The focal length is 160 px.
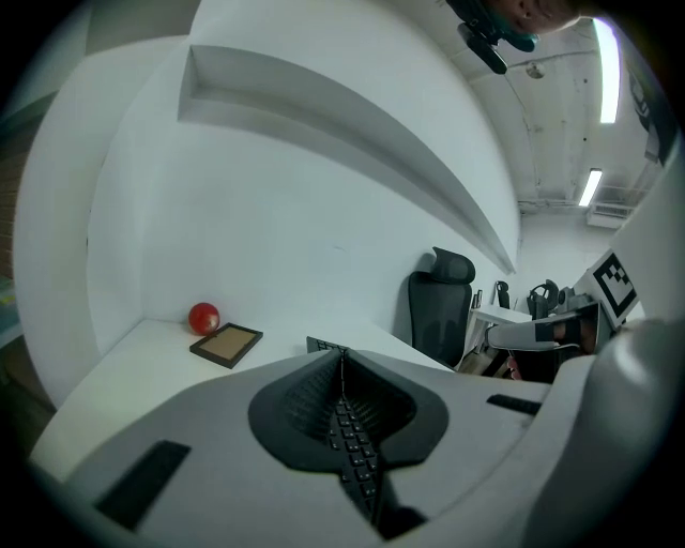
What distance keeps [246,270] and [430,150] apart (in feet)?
2.646

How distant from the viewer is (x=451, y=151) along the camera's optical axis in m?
0.603

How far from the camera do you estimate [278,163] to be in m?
0.415

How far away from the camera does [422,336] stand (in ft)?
2.447

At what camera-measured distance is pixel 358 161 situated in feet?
1.788

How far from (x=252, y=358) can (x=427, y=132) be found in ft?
3.197

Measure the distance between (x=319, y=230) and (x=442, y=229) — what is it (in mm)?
814

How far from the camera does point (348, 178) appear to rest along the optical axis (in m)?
0.537

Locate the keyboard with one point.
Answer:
(352, 451)

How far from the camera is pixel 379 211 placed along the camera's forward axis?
62.9cm

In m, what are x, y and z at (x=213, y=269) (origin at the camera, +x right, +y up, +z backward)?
(-0.358, 0.009, -0.377)

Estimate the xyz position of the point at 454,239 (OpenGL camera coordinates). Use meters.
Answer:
(0.792, 0.238, -1.012)

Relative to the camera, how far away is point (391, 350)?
0.475m

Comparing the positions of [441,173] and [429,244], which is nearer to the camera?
[441,173]

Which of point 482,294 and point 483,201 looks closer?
point 483,201

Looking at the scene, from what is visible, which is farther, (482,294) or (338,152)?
(482,294)

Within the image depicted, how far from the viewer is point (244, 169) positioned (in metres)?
0.372

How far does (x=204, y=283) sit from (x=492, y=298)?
348.1cm
